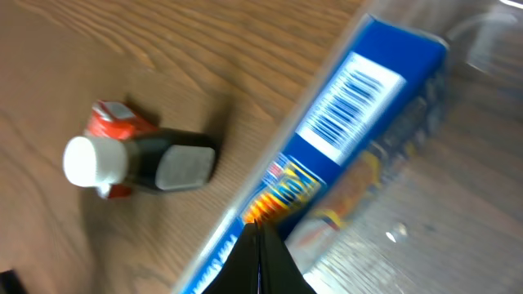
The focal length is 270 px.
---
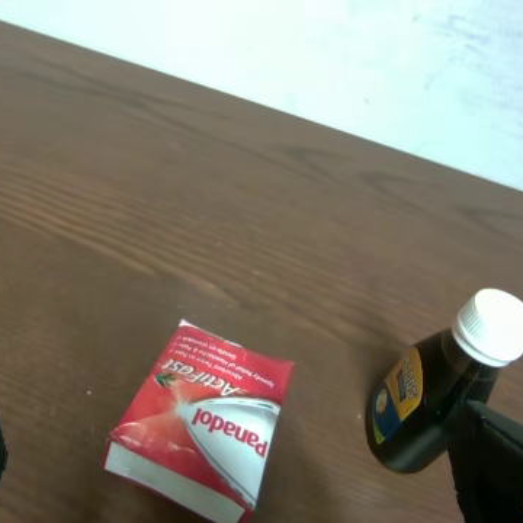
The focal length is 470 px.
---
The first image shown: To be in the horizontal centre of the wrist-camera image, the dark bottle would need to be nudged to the right.
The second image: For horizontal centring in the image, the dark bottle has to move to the left.
